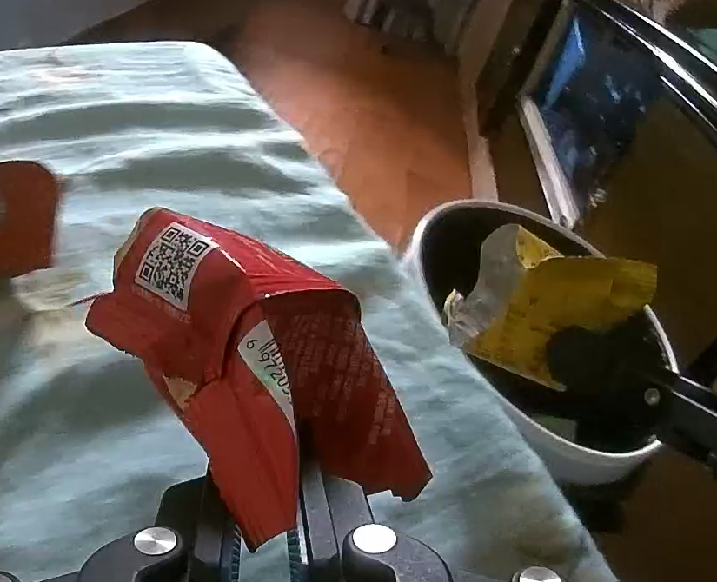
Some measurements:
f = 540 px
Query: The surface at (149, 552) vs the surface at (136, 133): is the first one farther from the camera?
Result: no
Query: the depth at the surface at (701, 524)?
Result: 36.2cm
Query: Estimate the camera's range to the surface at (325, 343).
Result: 11.0cm
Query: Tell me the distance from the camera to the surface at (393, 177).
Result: 133.5cm
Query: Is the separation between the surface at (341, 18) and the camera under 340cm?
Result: yes
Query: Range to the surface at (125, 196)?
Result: 22.8cm
